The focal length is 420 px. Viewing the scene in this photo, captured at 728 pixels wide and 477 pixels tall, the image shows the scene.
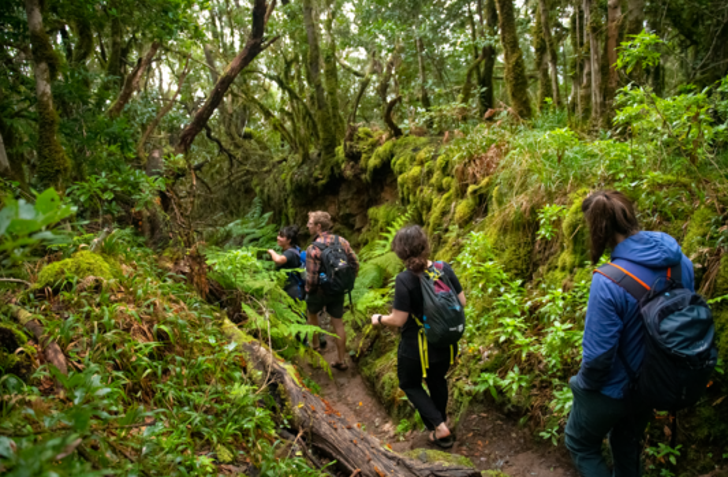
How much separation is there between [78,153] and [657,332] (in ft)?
25.8

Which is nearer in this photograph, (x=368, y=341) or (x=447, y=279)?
(x=447, y=279)

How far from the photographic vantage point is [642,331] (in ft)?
8.17

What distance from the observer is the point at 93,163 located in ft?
21.5

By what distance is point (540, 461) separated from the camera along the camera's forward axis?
370cm

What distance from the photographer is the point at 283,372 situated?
3.34m

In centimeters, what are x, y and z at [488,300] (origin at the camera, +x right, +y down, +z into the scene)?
(146, 72, 512)

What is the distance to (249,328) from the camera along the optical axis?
4279 mm

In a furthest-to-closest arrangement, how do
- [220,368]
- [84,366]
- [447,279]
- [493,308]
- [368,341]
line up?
[368,341] → [493,308] → [447,279] → [220,368] → [84,366]

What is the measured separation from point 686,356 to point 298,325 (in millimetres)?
3285

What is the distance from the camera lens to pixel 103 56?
10349mm

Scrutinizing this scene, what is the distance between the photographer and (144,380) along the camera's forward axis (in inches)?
110

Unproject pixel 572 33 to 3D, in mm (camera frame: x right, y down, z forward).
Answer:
(5427, -5351, 11253)

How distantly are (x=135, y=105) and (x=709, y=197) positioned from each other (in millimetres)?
9416

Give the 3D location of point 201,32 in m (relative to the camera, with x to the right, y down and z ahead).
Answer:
(-2.73, -3.46, 6.90)

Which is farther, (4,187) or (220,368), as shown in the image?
(4,187)

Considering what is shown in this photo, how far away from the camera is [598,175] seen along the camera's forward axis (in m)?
4.75

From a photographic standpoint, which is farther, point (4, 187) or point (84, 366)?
point (4, 187)

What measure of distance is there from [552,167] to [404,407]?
134 inches

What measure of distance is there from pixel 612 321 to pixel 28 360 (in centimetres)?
334

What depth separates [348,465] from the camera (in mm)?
2791

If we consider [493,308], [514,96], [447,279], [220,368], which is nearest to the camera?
[220,368]

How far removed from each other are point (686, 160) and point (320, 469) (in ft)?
12.8
